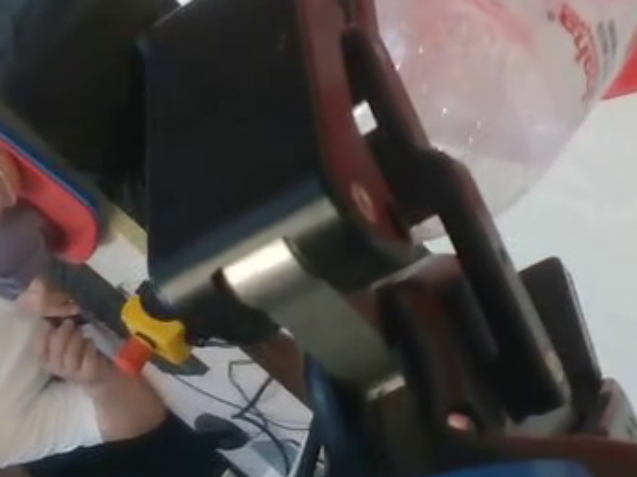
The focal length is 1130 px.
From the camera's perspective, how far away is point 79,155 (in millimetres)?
1756

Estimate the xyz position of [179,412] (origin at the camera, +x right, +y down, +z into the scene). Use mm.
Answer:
(-237, 298, 1921)

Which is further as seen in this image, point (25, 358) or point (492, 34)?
point (25, 358)

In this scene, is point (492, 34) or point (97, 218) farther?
point (97, 218)

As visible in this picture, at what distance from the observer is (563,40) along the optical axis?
0.241m

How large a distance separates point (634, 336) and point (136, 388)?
4.455ft

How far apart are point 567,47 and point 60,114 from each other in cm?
154.5

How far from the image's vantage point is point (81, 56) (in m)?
1.741

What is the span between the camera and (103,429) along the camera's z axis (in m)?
1.960

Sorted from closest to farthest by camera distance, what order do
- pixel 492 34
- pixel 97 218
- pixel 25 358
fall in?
pixel 492 34 < pixel 97 218 < pixel 25 358

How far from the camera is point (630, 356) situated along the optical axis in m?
0.693

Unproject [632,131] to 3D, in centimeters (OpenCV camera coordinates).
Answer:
(14.2, -4.8, 51.9)

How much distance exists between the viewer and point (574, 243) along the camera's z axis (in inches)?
24.58

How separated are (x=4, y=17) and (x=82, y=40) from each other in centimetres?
138.8

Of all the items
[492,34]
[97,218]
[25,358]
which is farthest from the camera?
[25,358]

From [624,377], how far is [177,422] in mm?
1340

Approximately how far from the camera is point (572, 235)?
2.029 ft

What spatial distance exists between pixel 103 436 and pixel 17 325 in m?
0.246

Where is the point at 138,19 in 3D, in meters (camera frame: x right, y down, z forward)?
(-0.287, -0.349, 1.826)

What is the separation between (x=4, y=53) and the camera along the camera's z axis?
5.612 feet

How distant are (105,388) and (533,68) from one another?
173.8cm

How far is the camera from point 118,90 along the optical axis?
71.33 inches
